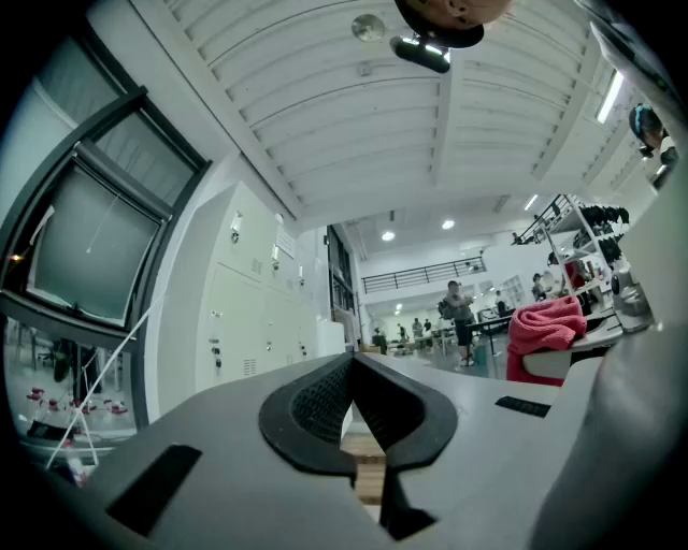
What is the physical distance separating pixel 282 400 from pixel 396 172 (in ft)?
7.155

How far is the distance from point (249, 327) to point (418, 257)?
528.4 centimetres

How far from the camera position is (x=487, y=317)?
4246 millimetres

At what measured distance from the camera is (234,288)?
0.599 metres

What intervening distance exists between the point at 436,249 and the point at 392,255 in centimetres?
152.7

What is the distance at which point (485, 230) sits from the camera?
473.4 centimetres

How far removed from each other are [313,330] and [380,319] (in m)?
4.215

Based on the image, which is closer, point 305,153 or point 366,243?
point 305,153

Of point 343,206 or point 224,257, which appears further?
point 343,206

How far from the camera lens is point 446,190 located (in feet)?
5.572

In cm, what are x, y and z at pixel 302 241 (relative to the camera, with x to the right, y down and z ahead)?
(-63.5, -46.7, 223.0)

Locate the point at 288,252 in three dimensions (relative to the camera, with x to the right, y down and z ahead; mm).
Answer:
(-400, -144, 1063)

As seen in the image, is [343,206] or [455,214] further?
[455,214]

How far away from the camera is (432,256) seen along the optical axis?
4.988 metres

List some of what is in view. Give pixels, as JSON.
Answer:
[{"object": "cloth", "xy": [548, 328]}]

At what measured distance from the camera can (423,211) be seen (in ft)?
13.813

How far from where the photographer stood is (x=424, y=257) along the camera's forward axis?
5.035 meters

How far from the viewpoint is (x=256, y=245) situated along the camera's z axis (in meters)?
0.765
